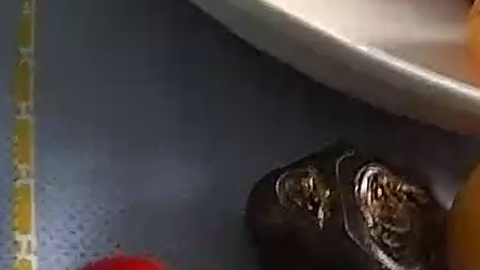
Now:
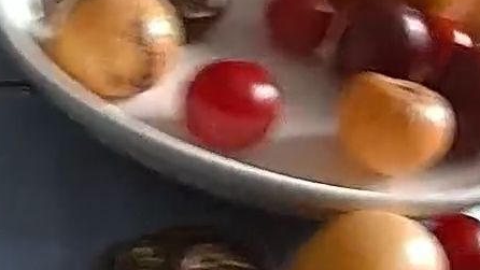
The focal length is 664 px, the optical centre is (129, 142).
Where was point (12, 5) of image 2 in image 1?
out of view
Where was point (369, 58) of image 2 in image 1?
out of view
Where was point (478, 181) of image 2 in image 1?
out of view
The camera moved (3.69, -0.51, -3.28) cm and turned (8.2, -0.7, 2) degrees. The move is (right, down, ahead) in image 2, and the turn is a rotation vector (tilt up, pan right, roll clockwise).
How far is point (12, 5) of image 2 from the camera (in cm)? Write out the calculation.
Same point in image 1: out of view, so can't triangulate
Depth by eye ≈ 24.0 cm
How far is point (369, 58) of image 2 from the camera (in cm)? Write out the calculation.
Same point in image 1: out of view, so can't triangulate
Depth by eye ≈ 24.1 cm
